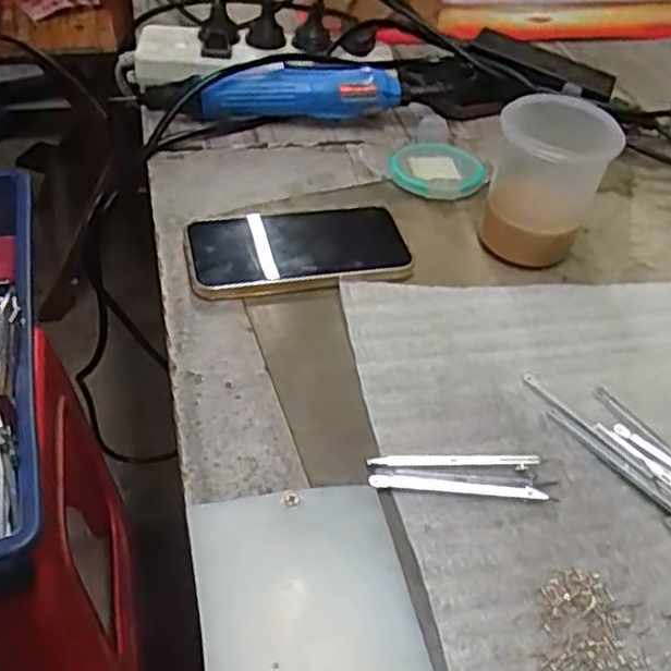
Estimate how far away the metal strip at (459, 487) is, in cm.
37.8
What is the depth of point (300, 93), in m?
0.604
